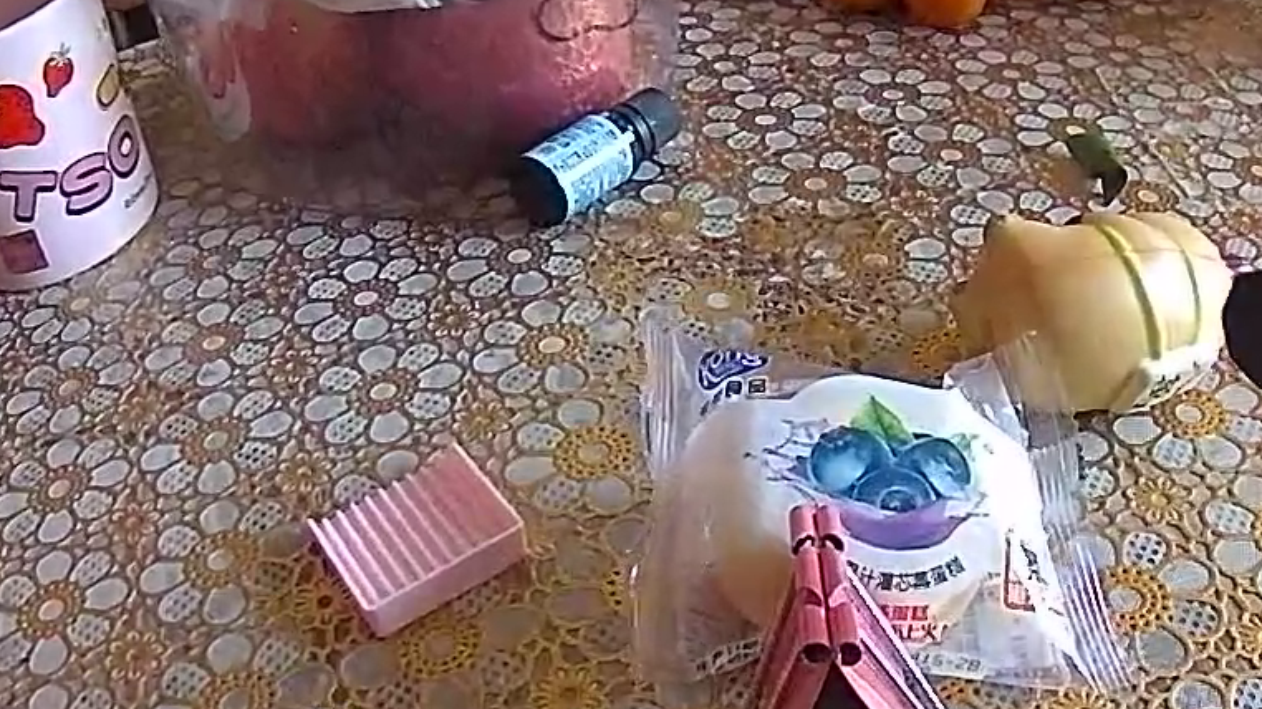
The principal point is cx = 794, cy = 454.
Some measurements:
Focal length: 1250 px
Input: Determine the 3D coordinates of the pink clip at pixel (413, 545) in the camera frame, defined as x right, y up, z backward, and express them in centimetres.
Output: (-8.3, -2.8, -28.0)
